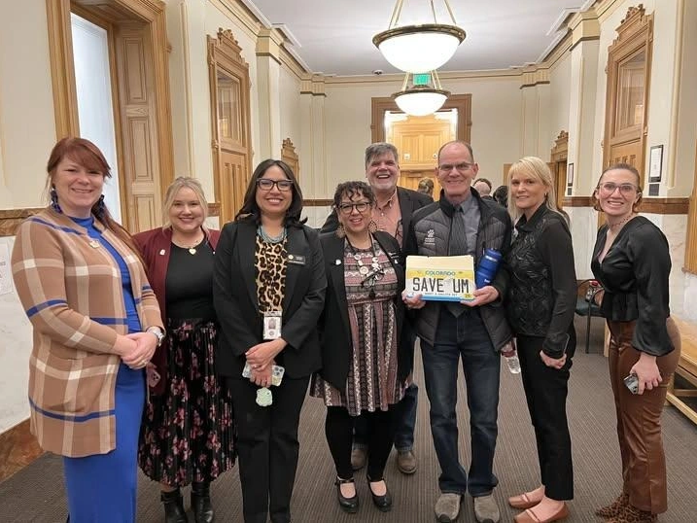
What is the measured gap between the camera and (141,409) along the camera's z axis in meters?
1.78

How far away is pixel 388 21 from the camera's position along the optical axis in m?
6.63

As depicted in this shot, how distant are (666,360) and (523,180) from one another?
90 cm

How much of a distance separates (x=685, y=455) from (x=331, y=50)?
23.0 ft

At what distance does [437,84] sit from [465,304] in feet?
22.7

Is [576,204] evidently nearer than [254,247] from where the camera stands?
No

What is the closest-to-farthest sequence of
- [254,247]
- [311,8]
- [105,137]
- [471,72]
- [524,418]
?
[254,247], [524,418], [105,137], [311,8], [471,72]

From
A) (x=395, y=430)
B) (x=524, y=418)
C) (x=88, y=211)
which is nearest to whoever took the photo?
(x=88, y=211)

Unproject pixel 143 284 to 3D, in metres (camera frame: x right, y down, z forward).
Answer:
(-0.73, 0.08, 1.84)

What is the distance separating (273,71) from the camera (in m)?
7.20

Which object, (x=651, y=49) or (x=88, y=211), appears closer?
(x=88, y=211)

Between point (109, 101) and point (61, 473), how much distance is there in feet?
9.53

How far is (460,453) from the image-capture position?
298 cm

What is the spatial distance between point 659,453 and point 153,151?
4.10 m

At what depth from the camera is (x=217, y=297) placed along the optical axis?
2.02 metres

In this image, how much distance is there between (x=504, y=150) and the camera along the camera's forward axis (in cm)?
960

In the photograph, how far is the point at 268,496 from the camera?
2214mm

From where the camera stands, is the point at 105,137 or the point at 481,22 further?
the point at 481,22

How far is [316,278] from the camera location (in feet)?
6.85

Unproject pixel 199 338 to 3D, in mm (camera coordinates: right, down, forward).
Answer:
(-615, 320, 2126)

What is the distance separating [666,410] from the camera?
140 inches

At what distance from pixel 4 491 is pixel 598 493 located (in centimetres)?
299

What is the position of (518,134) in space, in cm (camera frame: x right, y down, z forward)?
(314, -234, 950)
